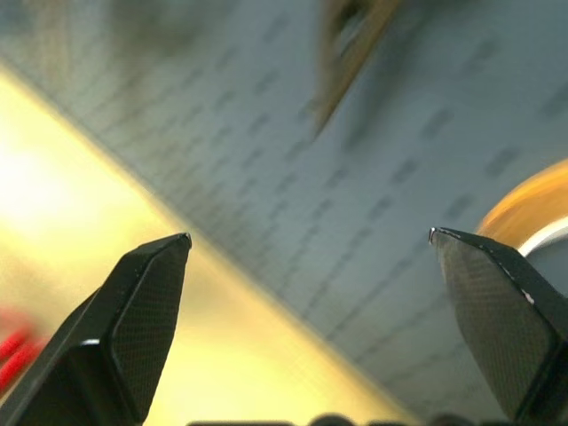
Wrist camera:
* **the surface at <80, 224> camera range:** 308 millimetres.
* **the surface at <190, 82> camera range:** 193 millimetres.
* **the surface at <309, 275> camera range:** 229 millimetres.
